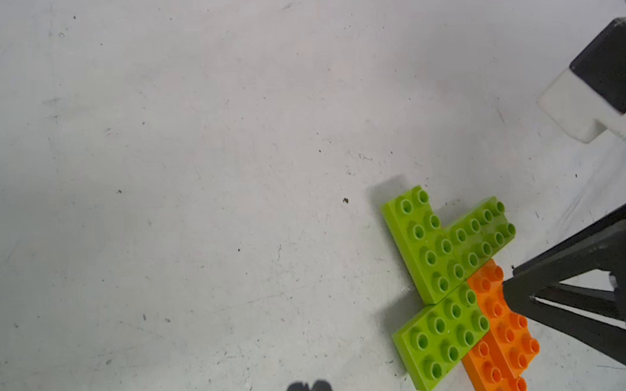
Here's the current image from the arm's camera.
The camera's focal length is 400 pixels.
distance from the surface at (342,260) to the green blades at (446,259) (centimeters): 6.6
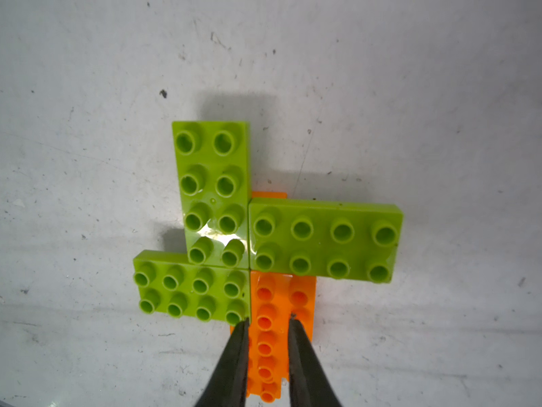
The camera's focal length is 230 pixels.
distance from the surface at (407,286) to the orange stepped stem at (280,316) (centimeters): 6.8
